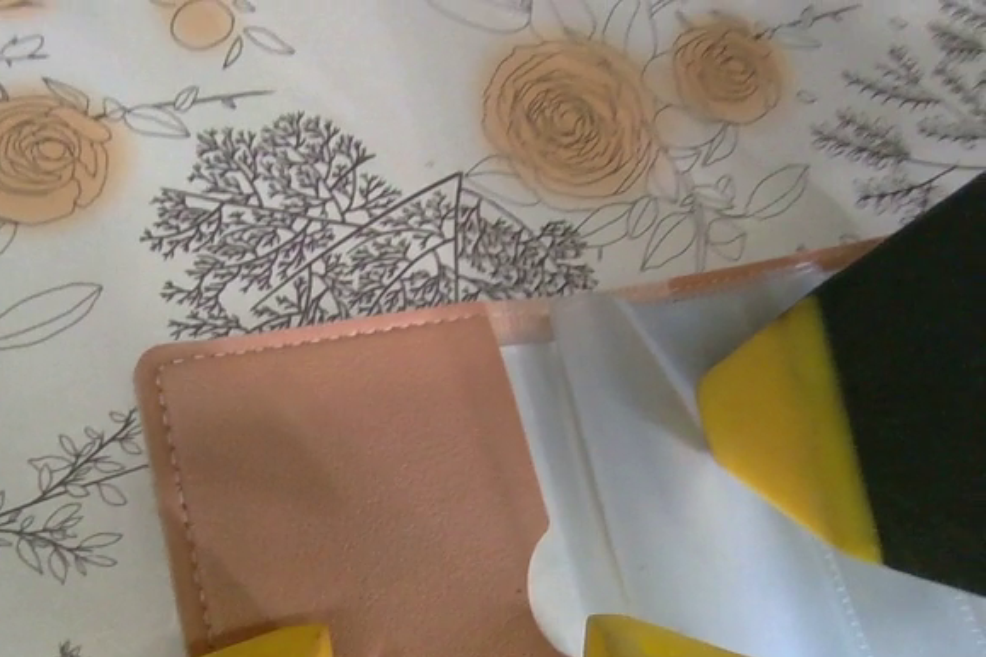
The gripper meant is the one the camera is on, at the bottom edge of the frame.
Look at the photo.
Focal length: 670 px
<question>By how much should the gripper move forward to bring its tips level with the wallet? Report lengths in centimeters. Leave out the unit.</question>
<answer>2.8</answer>
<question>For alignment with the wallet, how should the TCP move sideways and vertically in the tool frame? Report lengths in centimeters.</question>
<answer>0.2 to the left; 1.0 up</answer>
